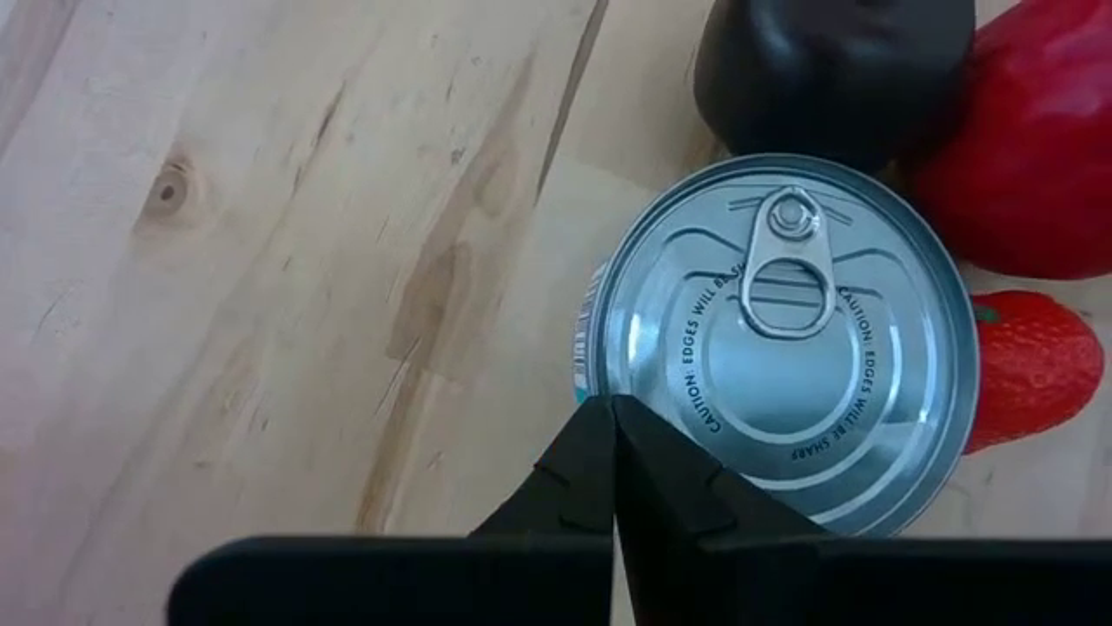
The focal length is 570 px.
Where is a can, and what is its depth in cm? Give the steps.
Location: (777, 313)
Opposite edges: (627, 235), (972, 419)
Size in pixels = sqrt((972 - 627)^2 + (419 - 235)^2) = 391 px
Real size: about 8.1 cm
Distance = focal length * real size / size in pixels = 570 * 8.1 / 391 = 11.8 cm
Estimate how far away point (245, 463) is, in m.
0.129
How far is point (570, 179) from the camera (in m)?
0.143
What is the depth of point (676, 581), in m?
0.066
